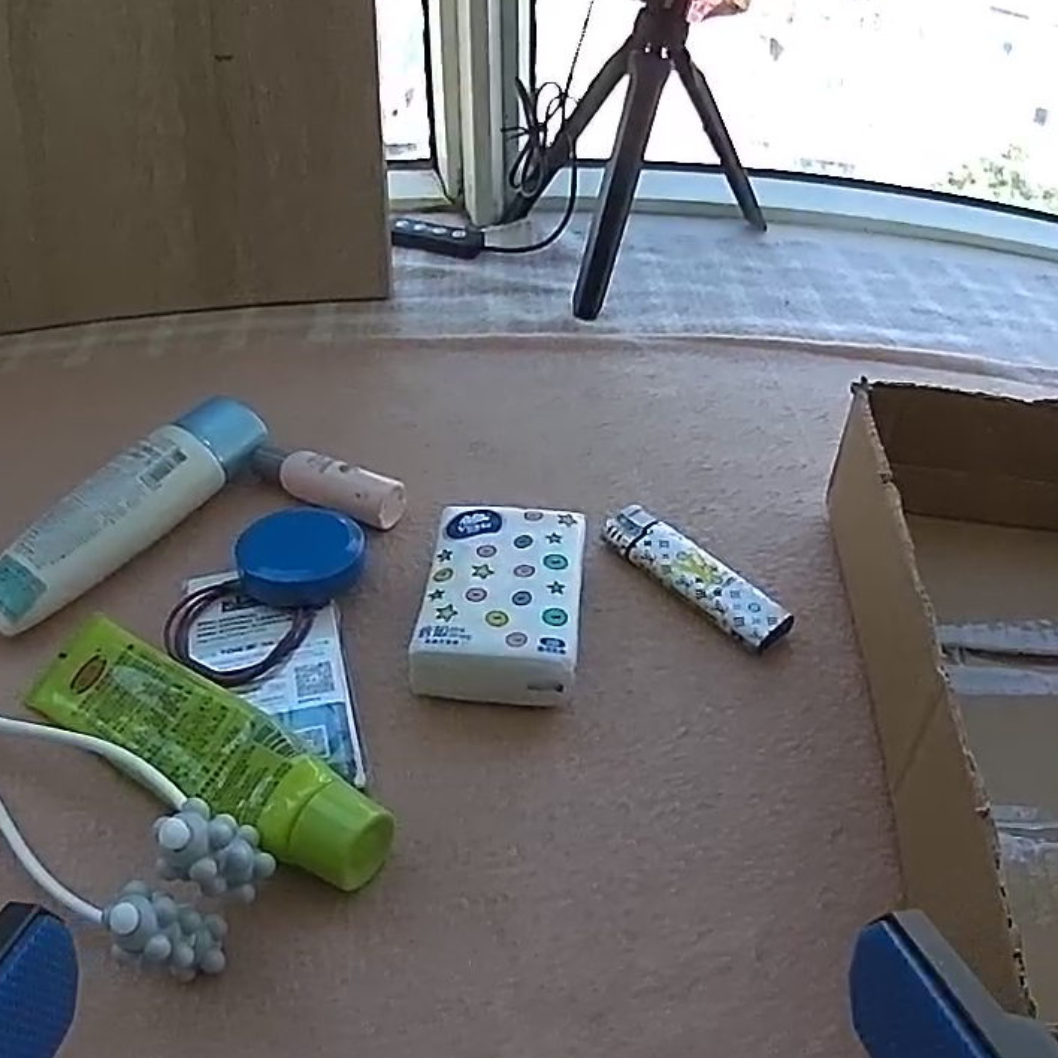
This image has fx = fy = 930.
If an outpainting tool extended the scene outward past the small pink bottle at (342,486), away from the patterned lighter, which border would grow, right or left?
Left
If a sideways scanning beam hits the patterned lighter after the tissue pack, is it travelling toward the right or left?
Right
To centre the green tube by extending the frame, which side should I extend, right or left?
Left
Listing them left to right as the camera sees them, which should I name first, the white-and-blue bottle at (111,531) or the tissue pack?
The white-and-blue bottle
